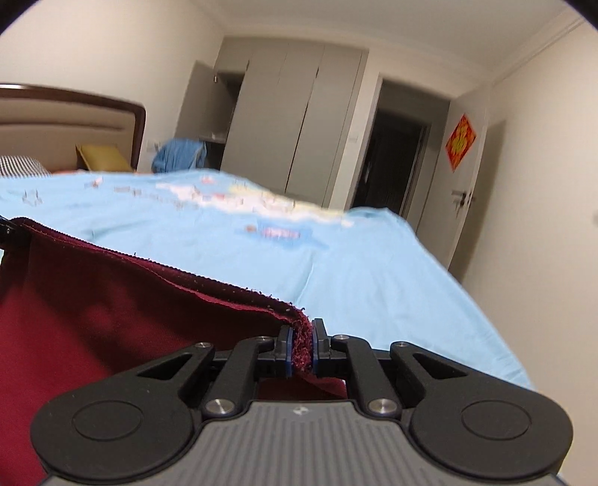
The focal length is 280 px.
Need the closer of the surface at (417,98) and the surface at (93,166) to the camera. The surface at (93,166)
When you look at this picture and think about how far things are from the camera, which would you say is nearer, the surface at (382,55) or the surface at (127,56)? The surface at (127,56)
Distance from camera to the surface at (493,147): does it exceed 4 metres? No
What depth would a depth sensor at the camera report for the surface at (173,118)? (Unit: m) 2.5 metres
